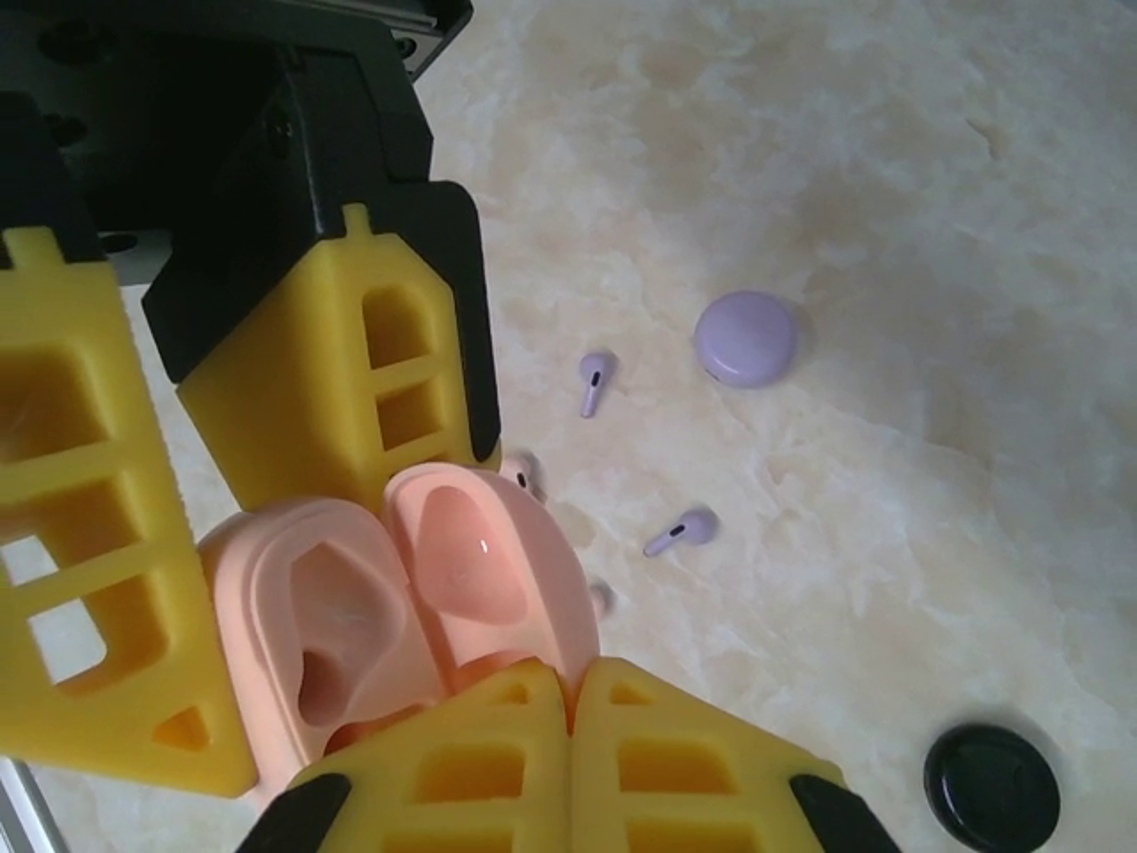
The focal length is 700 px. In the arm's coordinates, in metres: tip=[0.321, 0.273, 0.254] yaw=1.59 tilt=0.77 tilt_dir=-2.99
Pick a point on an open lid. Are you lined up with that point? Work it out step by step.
Open lid: pixel (480, 562)
Where the gripper would land if lowered vertically: (635, 672)
Error right in the picture: about -0.011 m
Error up in the picture: about 0.016 m
Picture right, in the arm's axes = (cos(yaw), sin(yaw)) = (cos(1.59), sin(1.59)) = (-0.019, 1.000)
Picture up, in the arm's axes = (-sin(yaw), cos(yaw)) = (-1.000, -0.019)
Move = error right * picture right + error up * picture up = -0.011 * (-0.019, 1.000) + 0.016 * (-1.000, -0.019) = (-0.016, -0.011) m
Goal = tip + move = (0.321, 0.273) + (-0.016, -0.011) = (0.305, 0.262) m
Distance to move = sqrt((-0.016)^2 + (-0.011)^2) = 0.019 m
Lined up (within 0.02 m)? 0.019 < 0.02, so yes
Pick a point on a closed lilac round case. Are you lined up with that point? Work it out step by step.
Closed lilac round case: pixel (745, 340)
Where the gripper would land if lowered vertically: (635, 672)
Error right in the picture: about 0.059 m
Error up in the picture: about 0.152 m
Picture right, in the arm's axes = (cos(yaw), sin(yaw)) = (cos(1.59), sin(1.59)) = (-0.019, 1.000)
Picture up, in the arm's axes = (-sin(yaw), cos(yaw)) = (-1.000, -0.019)
Move = error right * picture right + error up * picture up = 0.059 * (-0.019, 1.000) + 0.152 * (-1.000, -0.019) = (-0.153, 0.056) m
Goal = tip + move = (0.321, 0.273) + (-0.153, 0.056) = (0.168, 0.329) m
Distance to move = sqrt((-0.153)^2 + 0.056^2) = 0.163 m
Lined up (within 0.02 m)? 0.163 >= 0.02, so no
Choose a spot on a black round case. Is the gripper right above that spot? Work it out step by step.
Black round case: pixel (992, 784)
Where the gripper would land if lowered vertically: (635, 672)
Error right in the picture: about 0.141 m
Error up in the picture: about -0.045 m
Picture right, in the arm's axes = (cos(yaw), sin(yaw)) = (cos(1.59), sin(1.59)) = (-0.019, 1.000)
Picture up, in the arm's axes = (-sin(yaw), cos(yaw)) = (-1.000, -0.019)
Move = error right * picture right + error up * picture up = 0.141 * (-0.019, 1.000) + (-0.045) * (-1.000, -0.019) = (0.042, 0.142) m
Goal = tip + move = (0.321, 0.273) + (0.042, 0.142) = (0.363, 0.415) m
Distance to move = sqrt(0.042^2 + 0.142^2) = 0.148 m
Lined up (within 0.02 m)? 0.148 >= 0.02, so no
